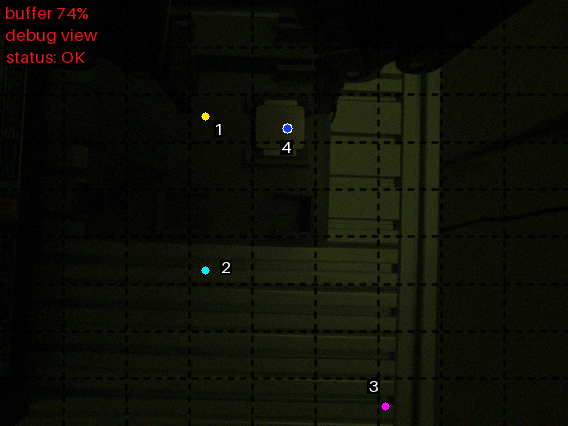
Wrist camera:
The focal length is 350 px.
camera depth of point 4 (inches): 12
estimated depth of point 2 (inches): 12
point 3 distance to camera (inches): 12
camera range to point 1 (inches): 12
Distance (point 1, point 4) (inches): 3
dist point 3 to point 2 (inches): 8
